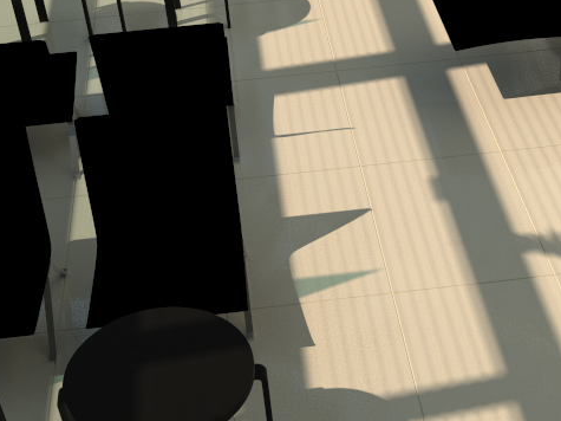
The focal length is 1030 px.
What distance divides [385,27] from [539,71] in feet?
3.90

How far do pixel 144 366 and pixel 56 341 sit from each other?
1421 mm

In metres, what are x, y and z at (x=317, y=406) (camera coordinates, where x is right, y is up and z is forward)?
(0.16, -0.86, 4.48)

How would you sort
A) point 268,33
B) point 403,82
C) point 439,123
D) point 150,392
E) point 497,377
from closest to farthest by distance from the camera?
point 150,392 < point 497,377 < point 439,123 < point 403,82 < point 268,33

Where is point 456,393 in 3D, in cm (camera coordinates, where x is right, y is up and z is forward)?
(78, -81, 448)

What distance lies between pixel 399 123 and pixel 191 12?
2.17 m

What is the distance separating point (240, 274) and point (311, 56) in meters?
2.68

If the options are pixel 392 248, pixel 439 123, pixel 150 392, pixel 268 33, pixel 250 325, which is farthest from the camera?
pixel 268 33

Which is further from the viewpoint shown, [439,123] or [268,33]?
[268,33]

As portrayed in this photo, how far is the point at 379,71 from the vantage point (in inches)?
270

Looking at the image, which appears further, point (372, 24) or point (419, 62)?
point (372, 24)

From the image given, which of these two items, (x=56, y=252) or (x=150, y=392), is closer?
(x=150, y=392)

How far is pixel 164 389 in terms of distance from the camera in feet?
11.7

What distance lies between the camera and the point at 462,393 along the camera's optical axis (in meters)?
4.48

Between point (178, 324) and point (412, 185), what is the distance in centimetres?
232

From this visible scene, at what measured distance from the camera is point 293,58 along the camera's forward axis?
23.2 ft

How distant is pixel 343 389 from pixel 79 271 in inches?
64.4

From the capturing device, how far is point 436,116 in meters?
6.36

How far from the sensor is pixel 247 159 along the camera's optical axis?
20.1 feet

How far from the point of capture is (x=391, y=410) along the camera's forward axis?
174 inches

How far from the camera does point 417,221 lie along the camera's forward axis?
18.1 ft

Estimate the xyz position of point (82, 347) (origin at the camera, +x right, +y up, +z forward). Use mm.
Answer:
(-727, -503, 3785)

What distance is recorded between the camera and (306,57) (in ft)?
23.2
